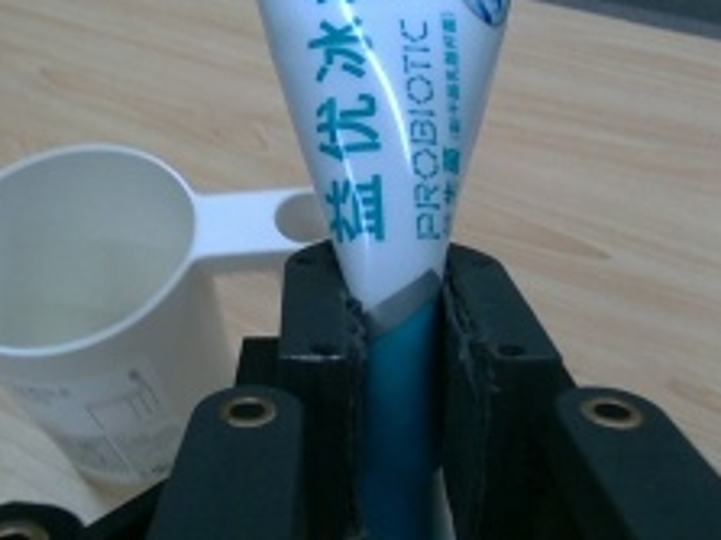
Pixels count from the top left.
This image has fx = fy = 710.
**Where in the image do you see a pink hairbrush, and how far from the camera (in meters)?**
Pink hairbrush not found.

**What is the distance between the cup at column 75, row 292 and the point at column 156, row 279, measured point to point? Report lengths in meters.**
0.028 metres.

**Estimate the distance between the camera and the point at column 586, row 354. Report lengths in meters.**
0.282 metres.

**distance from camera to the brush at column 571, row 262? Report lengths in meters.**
Not in the image.

